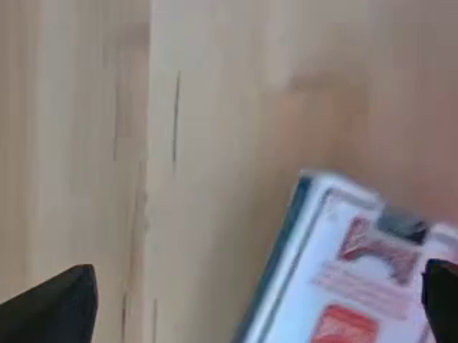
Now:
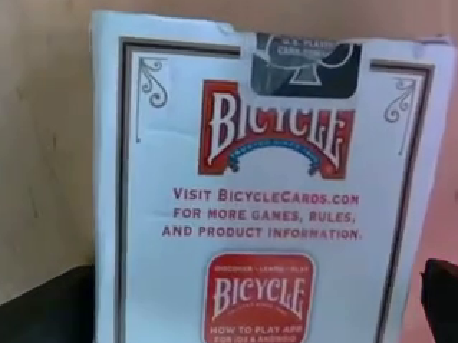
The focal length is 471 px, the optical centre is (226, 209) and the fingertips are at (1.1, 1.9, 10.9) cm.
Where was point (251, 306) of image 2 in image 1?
[339, 338]
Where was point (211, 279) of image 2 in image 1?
[324, 315]
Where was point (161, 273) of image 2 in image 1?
[300, 301]
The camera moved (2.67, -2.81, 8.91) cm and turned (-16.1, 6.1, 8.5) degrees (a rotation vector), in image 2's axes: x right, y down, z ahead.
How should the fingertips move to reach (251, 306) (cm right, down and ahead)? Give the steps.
In image 1: (339, 338)
Lens distortion: small
Without the rotation = (339, 338) rotated by (16.1, -6.1, -8.5) degrees = (292, 188)
Shift in y = 188 - 306 = -118 px
Pixels from centre = 188 - 209 = -21 px
Depth = (focal length · move down - pixels from centre · move ahead) / shift = (471 · (-2.81) - (-21) · 8.91) / (-118) = (-1323.51 - (-187.11)) / (-118) = -1136.4 / (-118) = 9.6 cm
Right of the camera = (x - centre x) · depth / focal length = (251 - 226) · 9.6 / 471 = 0.5 cm
Down from the camera = (y - centre y) · depth / focal length = (306 - 209) · 9.6 / 471 = 2.0 cm
Offset = (right, down, depth) - fingertips = (0.5, 2.0, 9.6) - (1.1, 1.9, 10.9) = (-0.6, 0.1, -1.3) cm
Between the fingers? yes
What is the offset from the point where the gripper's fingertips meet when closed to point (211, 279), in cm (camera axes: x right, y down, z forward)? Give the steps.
In image 1: (324, 315)
Lens distortion: small
Without the rotation = (324, 315) rotated by (16.1, -6.1, -8.5) degrees = (275, 169)
Shift in y = 169 - 279 = -110 px
Pixels from centre = 169 - 209 = -40 px
Depth = (focal length · move down - pixels from centre · move ahead) / shift = (471 · (-2.81) - (-40) · 8.91) / (-110) = (-1323.51 - (-356.4)) / (-110) = -967.11 / (-110) = 8.8 cm
Right of the camera = (x - centre x) · depth / focal length = (211 - 226) · 8.8 / 471 = -0.3 cm
Down from the camera = (y - centre y) · depth / focal length = (279 - 209) · 8.8 / 471 = 1.3 cm
Offset = (right, down, depth) - fingertips = (-0.3, 1.3, 8.8) - (1.1, 1.9, 10.9) = (-1.4, -0.6, -2.1) cm
Between the fingers? maybe
